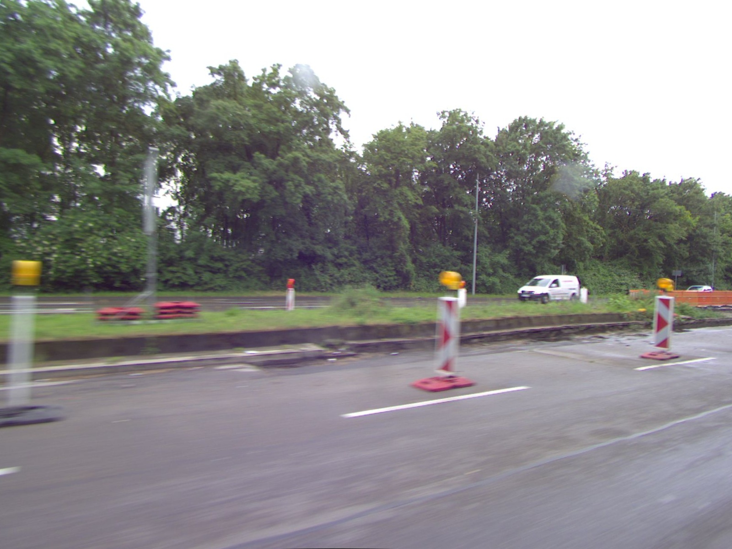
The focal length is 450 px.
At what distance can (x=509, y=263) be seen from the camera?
139 ft

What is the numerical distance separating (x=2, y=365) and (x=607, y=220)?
6493 centimetres

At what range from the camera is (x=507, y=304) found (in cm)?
1570

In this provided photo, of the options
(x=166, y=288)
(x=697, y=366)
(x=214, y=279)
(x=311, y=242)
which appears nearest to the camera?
(x=697, y=366)

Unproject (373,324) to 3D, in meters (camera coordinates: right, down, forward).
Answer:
(0.16, 1.11, 10.49)

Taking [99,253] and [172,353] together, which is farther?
[99,253]

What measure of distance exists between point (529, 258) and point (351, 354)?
36.2 metres

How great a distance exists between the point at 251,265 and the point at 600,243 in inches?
1638

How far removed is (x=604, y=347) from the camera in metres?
10.7

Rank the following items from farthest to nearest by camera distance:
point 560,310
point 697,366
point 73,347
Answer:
1. point 560,310
2. point 697,366
3. point 73,347

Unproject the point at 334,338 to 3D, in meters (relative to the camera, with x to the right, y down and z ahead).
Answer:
(-0.70, 1.33, 9.74)

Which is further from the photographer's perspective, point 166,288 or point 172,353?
point 166,288

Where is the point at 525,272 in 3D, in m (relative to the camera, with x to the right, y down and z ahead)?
(14.70, -0.15, 42.60)

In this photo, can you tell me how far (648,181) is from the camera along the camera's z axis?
5682 cm

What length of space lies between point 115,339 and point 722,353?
12243mm

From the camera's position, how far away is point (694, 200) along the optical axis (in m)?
61.7

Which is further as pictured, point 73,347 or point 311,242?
point 311,242

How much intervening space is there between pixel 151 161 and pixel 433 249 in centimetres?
3046

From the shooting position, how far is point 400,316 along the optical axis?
1115cm

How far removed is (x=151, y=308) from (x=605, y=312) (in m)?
14.7

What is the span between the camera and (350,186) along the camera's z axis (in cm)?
3823

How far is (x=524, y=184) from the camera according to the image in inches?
1624

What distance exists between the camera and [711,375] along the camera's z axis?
7.68 m
